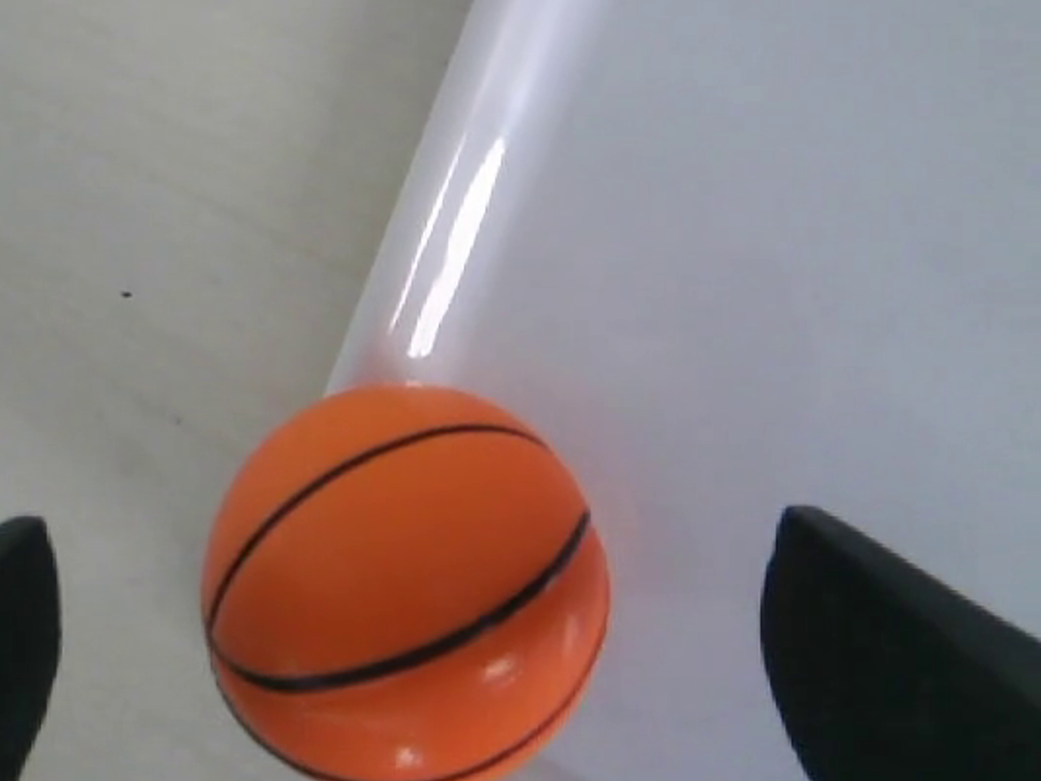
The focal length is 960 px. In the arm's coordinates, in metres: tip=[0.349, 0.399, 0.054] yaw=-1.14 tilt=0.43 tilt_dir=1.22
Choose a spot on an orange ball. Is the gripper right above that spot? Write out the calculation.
Orange ball: at (402, 585)
Where the gripper would land: (410, 583)
Gap right in the image ≈ 0.000 m
Gap up in the image ≈ 0.001 m
Image right, in the arm's axes = (cos(yaw), sin(yaw)) = (cos(-1.14), sin(-1.14)) = (0.418, -0.909)
Image up, in the arm's axes = (-sin(yaw), cos(yaw)) = (0.909, 0.418)
Move = gap right * image right + gap up * image up = 0.000 * (0.418, -0.909) + 0.001 * (0.909, 0.418) = (0.001, 0.000) m
Target = tip + move = (0.349, 0.399) + (0.001, 0.000) = (0.350, 0.399) m
Distance to move = sqrt(0.001^2 + 0.000^2) = 0.001 m
Lined up (within 0.02 m)? 0.001 < 0.02, so yes
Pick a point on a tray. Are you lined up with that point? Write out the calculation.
Tray: at (808, 191)
Where the gripper would land: (410, 583)
Gap right in the image ≈ 0.049 m
Gap up in the image ≈ 0.054 m
Image right, in the arm's axes = (cos(yaw), sin(yaw)) = (cos(-1.14), sin(-1.14)) = (0.418, -0.909)
Image up, in the arm's axes = (-sin(yaw), cos(yaw)) = (0.909, 0.418)
Move = gap right * image right + gap up * image up = 0.049 * (0.418, -0.909) + 0.054 * (0.909, 0.418) = (0.070, -0.022) m
Target = tip + move = (0.349, 0.399) + (0.070, -0.022) = (0.419, 0.377) m
Distance to move = sqrt(0.070^2 + (-0.022)^2) = 0.073 m
Lined up (within 0.02 m)? 0.073 >= 0.02, so no
